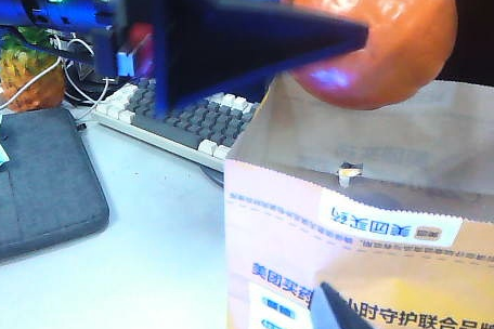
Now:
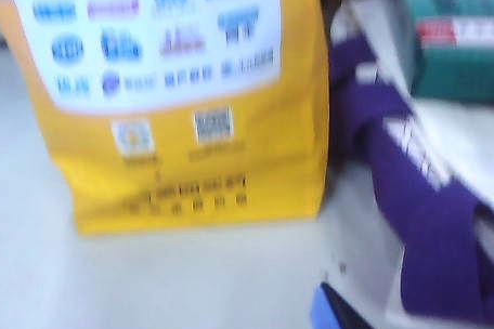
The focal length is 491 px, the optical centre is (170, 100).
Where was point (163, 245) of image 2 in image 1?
out of view
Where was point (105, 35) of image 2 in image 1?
out of view
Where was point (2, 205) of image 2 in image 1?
out of view
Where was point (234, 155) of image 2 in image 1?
out of view
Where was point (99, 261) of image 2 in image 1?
out of view
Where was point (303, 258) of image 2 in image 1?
out of view
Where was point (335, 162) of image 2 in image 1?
out of view
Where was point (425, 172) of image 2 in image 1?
out of view
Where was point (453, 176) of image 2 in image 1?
out of view
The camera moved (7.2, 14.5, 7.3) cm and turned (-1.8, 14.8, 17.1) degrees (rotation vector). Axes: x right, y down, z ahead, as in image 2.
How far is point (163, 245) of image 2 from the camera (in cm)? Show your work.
Match in image 1: out of view, so can't triangulate
Depth by eye ≈ 30.5 cm
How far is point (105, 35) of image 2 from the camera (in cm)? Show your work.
Match in image 1: out of view, so can't triangulate
Depth by eye ≈ 21.7 cm
